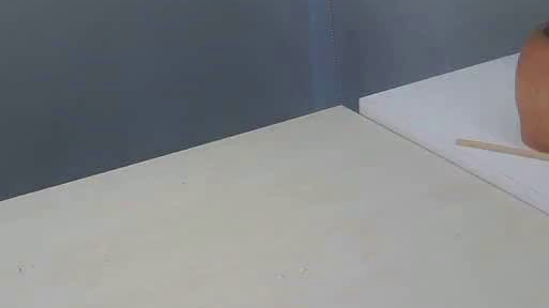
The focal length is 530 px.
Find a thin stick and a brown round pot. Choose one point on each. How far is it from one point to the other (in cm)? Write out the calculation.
Thin stick: at (506, 151), depth ≈ 52.5 cm
Brown round pot: at (544, 86), depth ≈ 48.9 cm
Offset in the image plane ≈ 5.6 cm
Depth offset = 52.5 − 48.9 = 3.6 cm
Distance = √(offset in the image plane² + depth offset²) = √(5.6² + 3.6²) = 6.7 cm
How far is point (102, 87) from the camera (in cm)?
70.5
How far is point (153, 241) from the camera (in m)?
0.510
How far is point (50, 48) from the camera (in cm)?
66.6
